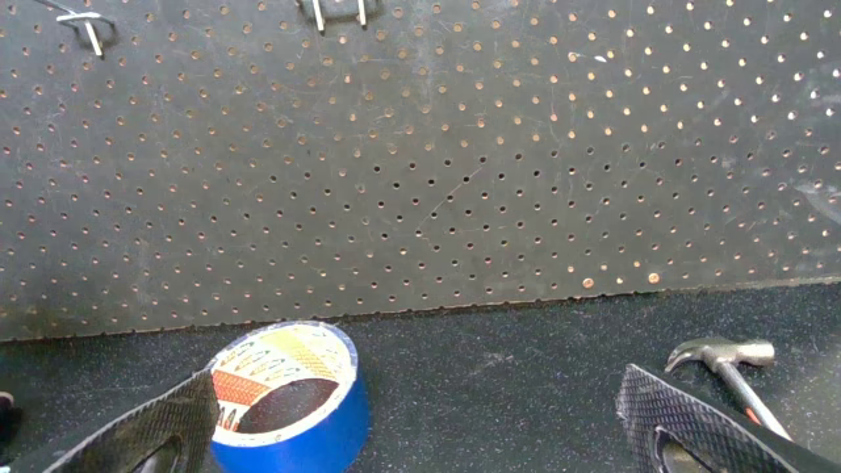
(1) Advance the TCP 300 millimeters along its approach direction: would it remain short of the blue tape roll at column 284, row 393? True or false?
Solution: false
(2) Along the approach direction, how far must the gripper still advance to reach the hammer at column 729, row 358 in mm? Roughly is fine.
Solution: 129
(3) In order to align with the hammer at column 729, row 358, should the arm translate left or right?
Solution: right
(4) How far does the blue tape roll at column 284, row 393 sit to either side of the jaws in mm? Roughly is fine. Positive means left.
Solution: 93
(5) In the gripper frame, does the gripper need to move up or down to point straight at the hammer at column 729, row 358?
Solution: down
